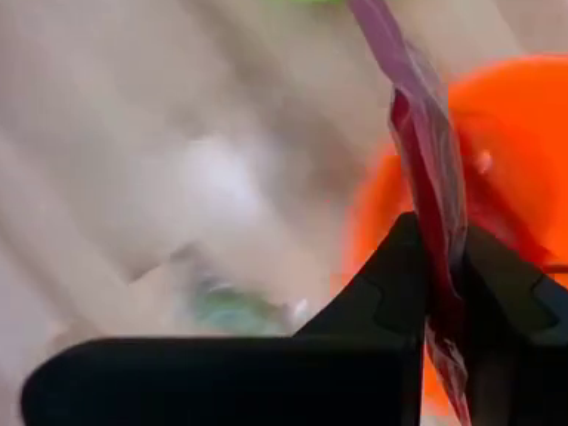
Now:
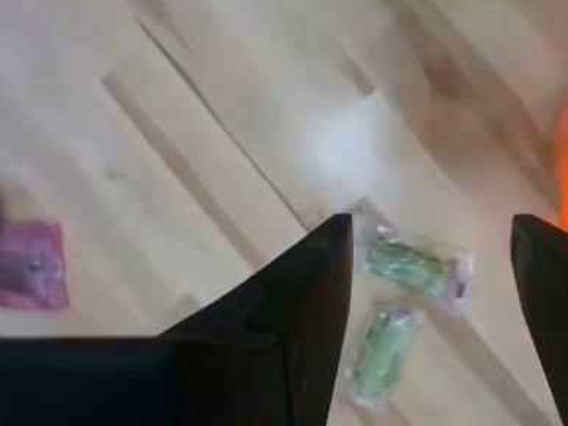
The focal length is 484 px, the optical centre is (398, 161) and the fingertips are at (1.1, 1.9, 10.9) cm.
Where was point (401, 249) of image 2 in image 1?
[230, 294]
